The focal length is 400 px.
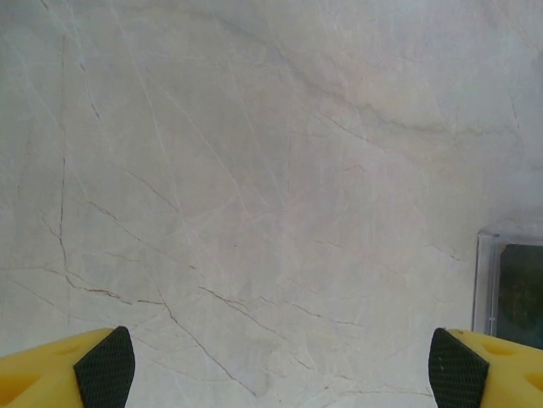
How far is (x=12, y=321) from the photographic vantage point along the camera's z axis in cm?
13.2

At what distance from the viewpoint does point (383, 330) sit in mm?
210

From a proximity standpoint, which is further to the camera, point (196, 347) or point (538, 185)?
point (538, 185)

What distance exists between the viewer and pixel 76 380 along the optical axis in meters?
0.070

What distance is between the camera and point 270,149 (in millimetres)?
178

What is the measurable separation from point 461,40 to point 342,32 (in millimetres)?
95

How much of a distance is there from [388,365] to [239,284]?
101mm

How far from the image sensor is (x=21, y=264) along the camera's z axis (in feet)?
0.436

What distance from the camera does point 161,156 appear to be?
0.508 feet

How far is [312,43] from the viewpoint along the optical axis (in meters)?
0.189

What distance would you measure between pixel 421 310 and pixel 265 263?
10.5cm

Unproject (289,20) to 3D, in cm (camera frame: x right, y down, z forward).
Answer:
(0.8, -8.5, 18.3)

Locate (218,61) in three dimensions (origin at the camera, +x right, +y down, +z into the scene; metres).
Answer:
(-0.022, -0.059, 0.166)

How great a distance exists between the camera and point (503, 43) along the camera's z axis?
264 mm

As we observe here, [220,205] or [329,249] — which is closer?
[220,205]

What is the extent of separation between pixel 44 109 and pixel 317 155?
11.4 centimetres

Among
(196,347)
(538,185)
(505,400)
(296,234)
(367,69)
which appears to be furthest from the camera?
(538,185)

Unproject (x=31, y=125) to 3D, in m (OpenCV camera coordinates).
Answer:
(-0.081, -0.026, 0.134)

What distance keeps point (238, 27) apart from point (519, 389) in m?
0.160

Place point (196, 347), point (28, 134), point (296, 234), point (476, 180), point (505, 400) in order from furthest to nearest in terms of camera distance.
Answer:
1. point (476, 180)
2. point (296, 234)
3. point (196, 347)
4. point (28, 134)
5. point (505, 400)

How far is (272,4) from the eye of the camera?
0.179 meters

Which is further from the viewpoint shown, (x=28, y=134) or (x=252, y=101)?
(x=252, y=101)

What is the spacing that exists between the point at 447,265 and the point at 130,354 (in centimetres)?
19.7
